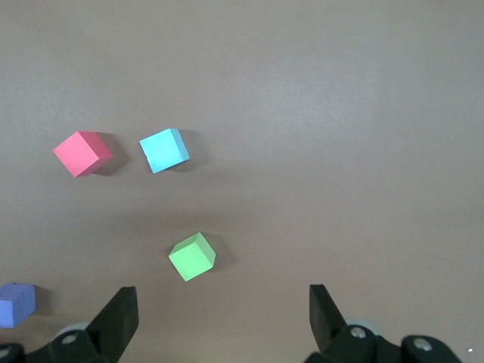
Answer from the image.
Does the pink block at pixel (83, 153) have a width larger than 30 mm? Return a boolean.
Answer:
True
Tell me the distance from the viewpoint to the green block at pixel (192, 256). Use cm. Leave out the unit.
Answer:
53.2
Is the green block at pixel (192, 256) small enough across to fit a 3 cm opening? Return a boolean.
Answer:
False
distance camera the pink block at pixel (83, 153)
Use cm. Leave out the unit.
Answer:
50.5
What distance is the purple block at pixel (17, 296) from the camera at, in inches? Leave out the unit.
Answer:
22.3
